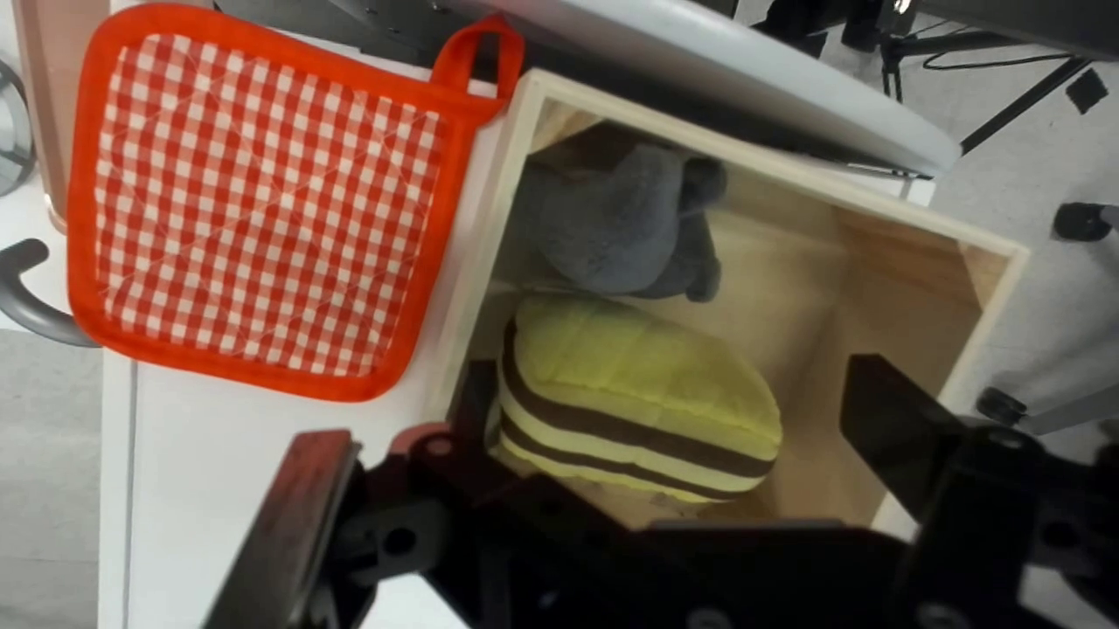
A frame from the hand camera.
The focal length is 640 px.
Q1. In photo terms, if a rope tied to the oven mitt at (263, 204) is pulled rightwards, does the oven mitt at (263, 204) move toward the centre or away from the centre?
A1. Toward the centre

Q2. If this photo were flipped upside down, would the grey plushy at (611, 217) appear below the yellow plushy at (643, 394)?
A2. Yes

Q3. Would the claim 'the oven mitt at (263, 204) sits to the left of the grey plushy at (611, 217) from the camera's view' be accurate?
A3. Yes

